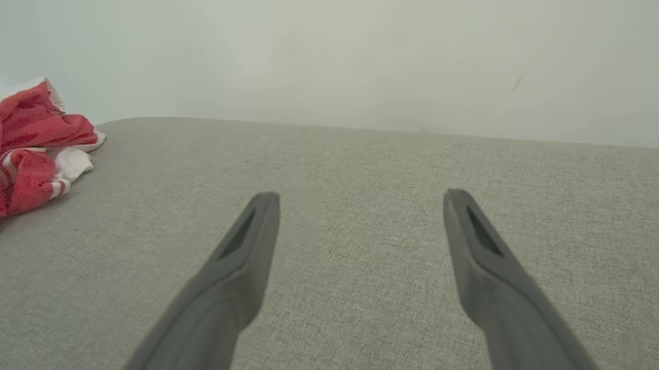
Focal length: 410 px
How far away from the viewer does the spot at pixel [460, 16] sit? approx. 44.0 cm
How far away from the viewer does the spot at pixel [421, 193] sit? approx. 28.3 cm
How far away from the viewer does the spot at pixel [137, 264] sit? approx. 27.6 cm
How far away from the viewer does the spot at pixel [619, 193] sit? approx. 25.0 cm
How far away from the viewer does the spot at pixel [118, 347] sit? approx. 22.6 cm
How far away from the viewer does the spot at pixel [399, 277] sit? approx. 22.2 cm
